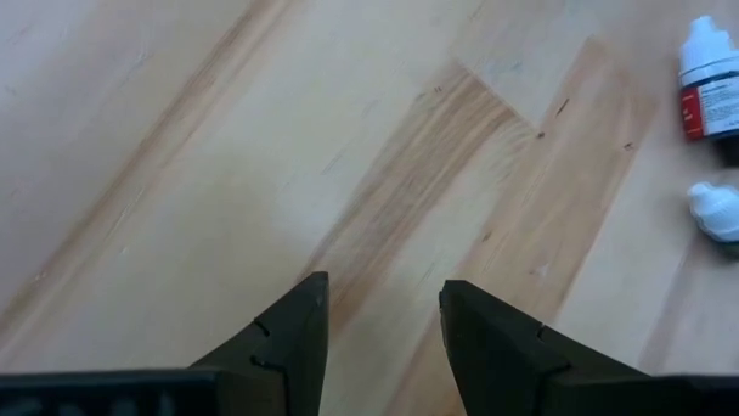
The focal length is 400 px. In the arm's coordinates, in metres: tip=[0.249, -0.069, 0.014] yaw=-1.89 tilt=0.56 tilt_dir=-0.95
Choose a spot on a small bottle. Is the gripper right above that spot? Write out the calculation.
Small bottle: at (708, 54)
Going straight down, the gripper lands at: (371, 288)
Error right in the picture ≈ 0.131 m
Error up in the picture ≈ 0.088 m
Picture right, in the arm's axes = (cos(yaw), sin(yaw)) = (cos(-1.89), sin(-1.89)) = (-0.314, -0.949)
Picture up, in the arm's axes = (-sin(yaw), cos(yaw)) = (0.949, -0.314)
Move = error right × picture right + error up × picture up = 0.131 × (-0.314, -0.949) + 0.088 × (0.949, -0.314) = (0.042, -0.152) m
New position = tip + move = (0.249, -0.069) + (0.042, -0.152) = (0.291, -0.221) m
Distance to move = √(0.042² + (-0.152)²) = 0.158 m
Lined up (within 0.02 m)? 0.158 ≥ 0.02, so no
